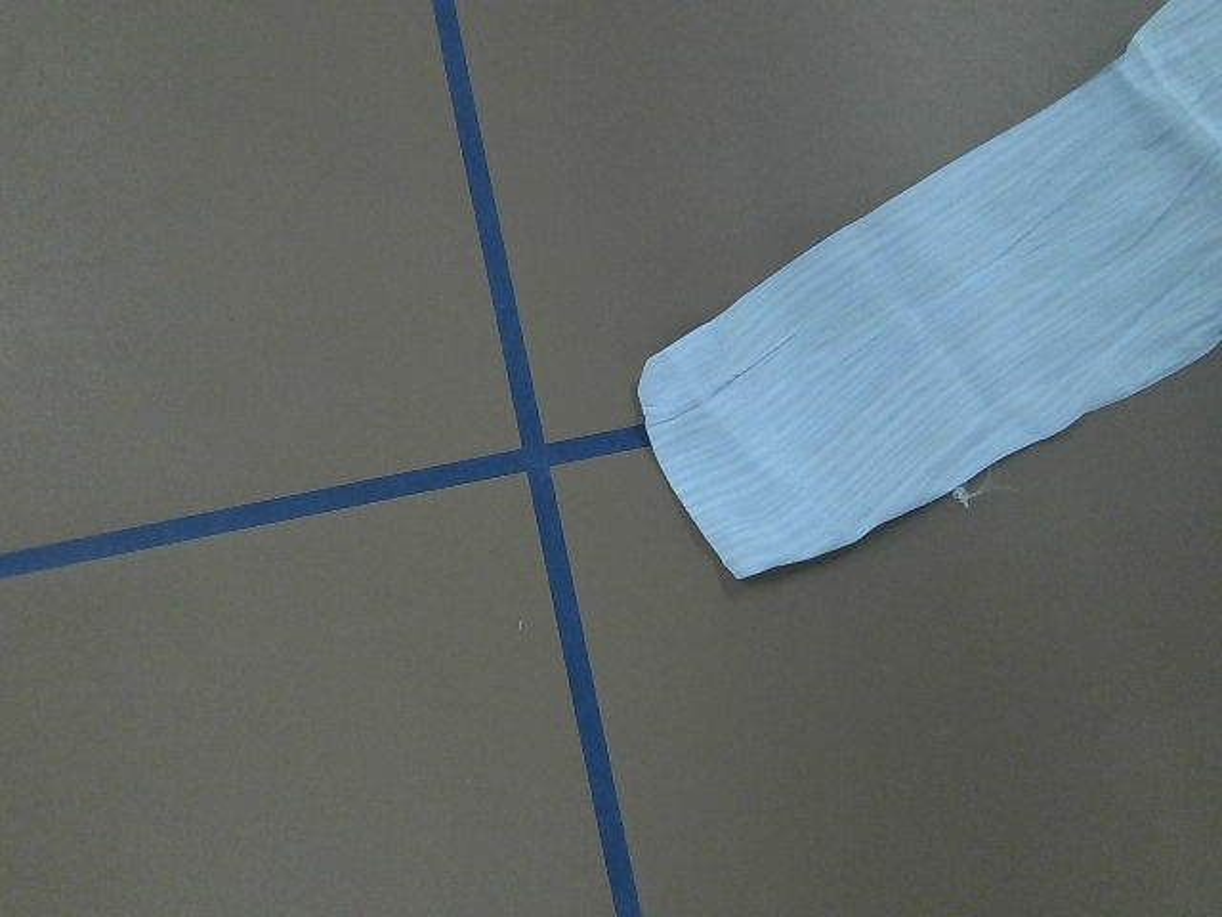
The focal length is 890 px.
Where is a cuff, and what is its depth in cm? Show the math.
Location: (896, 409)
Endpoints: (908, 189), (1069, 424)
Size in the image = √((1069 − 908)² + (424 − 189)²) = 285 px
Physical size ≈ 12.7 cm
Depth = focal length × physical size / size in the image = 890 × 12.7 / 285 = 39.7 cm
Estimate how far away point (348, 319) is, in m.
0.386
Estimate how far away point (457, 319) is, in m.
0.387
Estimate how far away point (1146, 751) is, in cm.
37.4
